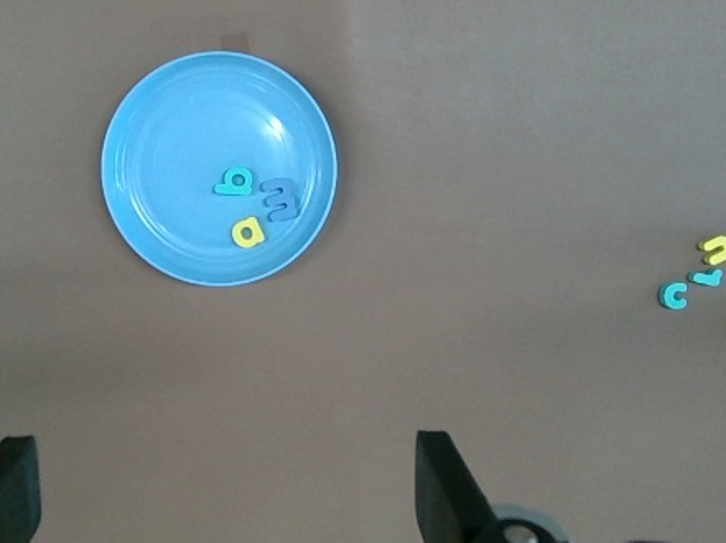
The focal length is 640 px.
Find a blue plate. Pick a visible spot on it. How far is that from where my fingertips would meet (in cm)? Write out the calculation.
Where the fingertips would meet: at (230, 445), depth ≈ 16.4 cm
Blue plate: at (211, 114), depth ≈ 55.2 cm
Ahead = object depth - fingertip depth = 55.2 - 16.4 = 38.8 cm
Right of the fingertips ≈ -4.0 cm
Down from the fingertips ≈ -14.0 cm
Straight-line distance = √(ahead² + right² + down²) = √(38.8² + (-4.0)² + (-14.0)²) = 41.4 cm
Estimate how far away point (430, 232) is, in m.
0.574
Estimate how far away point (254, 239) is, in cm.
56.0
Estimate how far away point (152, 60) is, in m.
0.551
